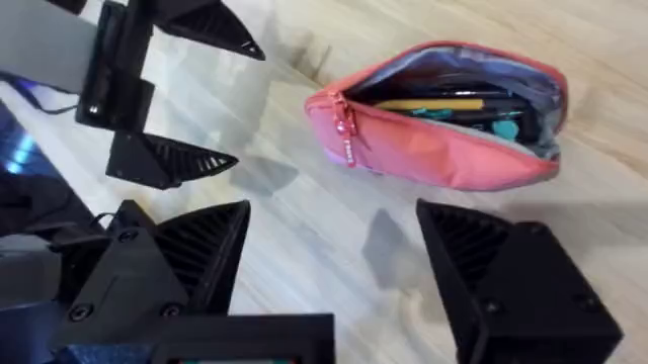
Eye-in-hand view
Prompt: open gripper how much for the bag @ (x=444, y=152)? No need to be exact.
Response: I'd say 12 centimetres.

